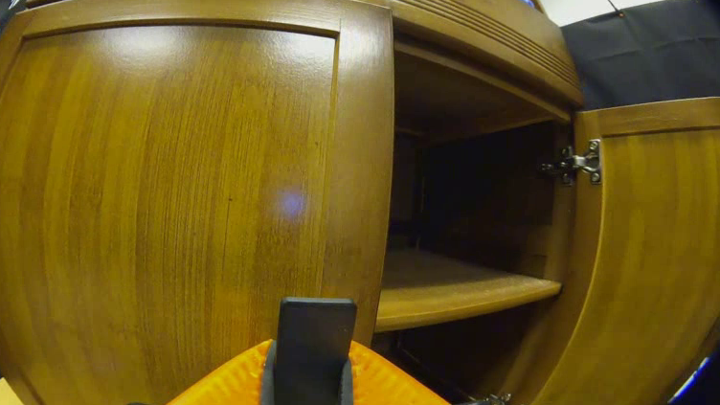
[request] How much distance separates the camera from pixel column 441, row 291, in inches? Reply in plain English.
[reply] The estimated depth of pixel column 441, row 291 from the camera is 10.0 in.
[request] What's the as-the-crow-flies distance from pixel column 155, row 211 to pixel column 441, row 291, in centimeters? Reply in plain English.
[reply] Measured point to point, pixel column 155, row 211 and pixel column 441, row 291 are 23.2 cm apart.
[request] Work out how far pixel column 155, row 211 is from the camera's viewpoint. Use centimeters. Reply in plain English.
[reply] The camera sees pixel column 155, row 211 at a depth of 12.1 cm.
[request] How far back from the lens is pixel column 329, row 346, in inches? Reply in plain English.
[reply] The camera sees pixel column 329, row 346 at a depth of 4.5 in.
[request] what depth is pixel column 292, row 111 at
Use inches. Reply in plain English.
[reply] Pixel column 292, row 111 is at a depth of 5.6 in.
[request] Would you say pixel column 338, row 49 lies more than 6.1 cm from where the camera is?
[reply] yes
